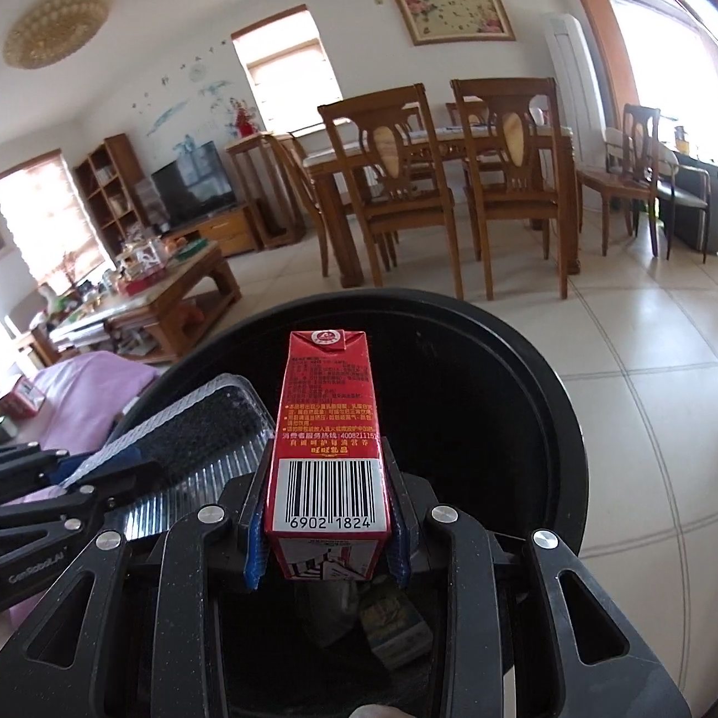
| the red drink carton at column 327, row 515 aperture needed (centimeters) | 3.0 |
